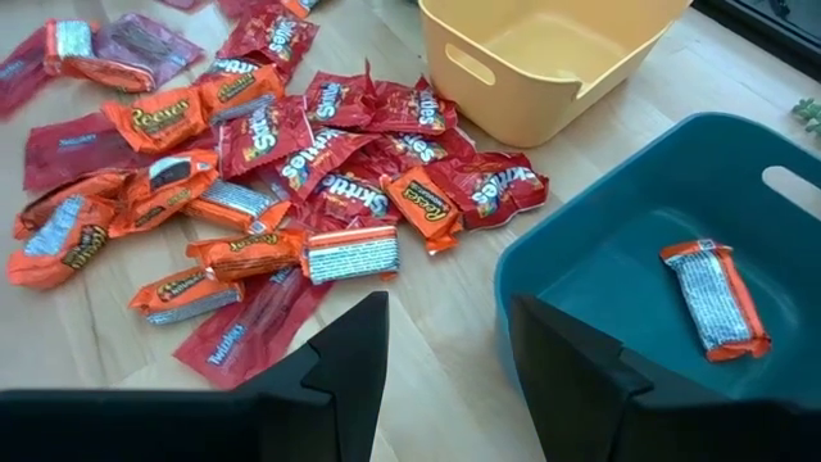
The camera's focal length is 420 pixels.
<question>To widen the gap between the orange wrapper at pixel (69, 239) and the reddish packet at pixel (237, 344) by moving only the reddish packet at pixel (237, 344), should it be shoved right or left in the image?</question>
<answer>right</answer>
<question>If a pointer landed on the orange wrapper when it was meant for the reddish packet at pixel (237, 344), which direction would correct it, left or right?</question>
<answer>right</answer>
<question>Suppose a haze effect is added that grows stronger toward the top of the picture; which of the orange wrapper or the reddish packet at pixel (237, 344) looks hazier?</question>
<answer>the orange wrapper</answer>
